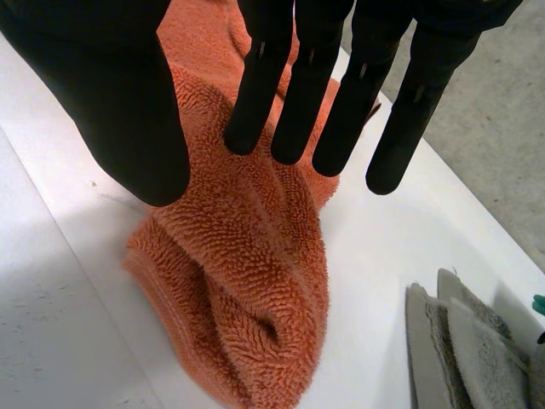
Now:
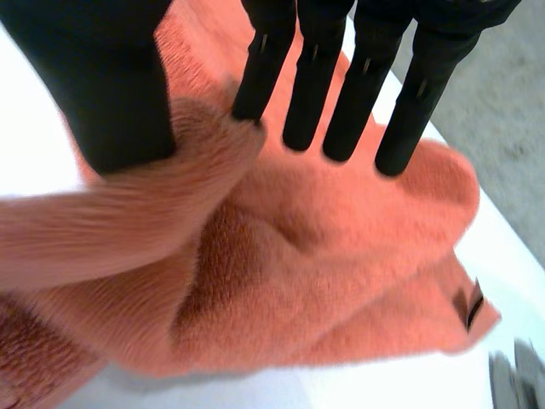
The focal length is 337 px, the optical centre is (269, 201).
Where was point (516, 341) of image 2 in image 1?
[440, 272]
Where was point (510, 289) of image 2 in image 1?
[440, 223]
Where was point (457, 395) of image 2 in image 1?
[362, 335]
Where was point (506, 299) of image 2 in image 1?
[434, 233]
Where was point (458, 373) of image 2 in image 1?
[366, 312]
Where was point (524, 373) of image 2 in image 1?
[442, 302]
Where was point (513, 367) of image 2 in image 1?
[430, 298]
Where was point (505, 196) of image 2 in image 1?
[438, 134]
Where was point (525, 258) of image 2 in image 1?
[461, 194]
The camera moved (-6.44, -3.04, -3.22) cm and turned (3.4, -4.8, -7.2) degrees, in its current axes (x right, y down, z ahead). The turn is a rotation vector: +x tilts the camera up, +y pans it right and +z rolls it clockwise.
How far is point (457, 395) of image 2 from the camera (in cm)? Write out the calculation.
Match in image 1: (362, 335)
Lens distortion: small
Corrected for the turn = (362, 335) rotated by (-3.4, 4.8, 7.2) degrees = (376, 376)
Parallax in x = 376 − 457 = -81 px
Pixels from centre = 376 − 269 = 107 px
Depth = (focal length × move right − pixels from centre × move ahead) / parallax = (337 × (-6.44) − 107 × (-3.22)) / (-81) = (-2170.28 − (-344.54)) / (-81) = -1825.74 / (-81) = 22.5 cm
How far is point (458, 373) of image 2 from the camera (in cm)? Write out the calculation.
Match in image 1: (366, 312)
Lens distortion: small
Corrected for the turn = (366, 312) rotated by (-3.4, 4.8, 7.2) degrees = (383, 352)
Parallax in x = 383 − 458 = -75 px
Pixels from centre = 383 − 269 = 114 px
Depth = (focal length × move right − pixels from centre × move ahead) / parallax = (337 × (-6.44) − 114 × (-3.22)) / (-75) = (-2170.28 − (-367.08)) / (-75) = -1803.2 / (-75) = 24.0 cm
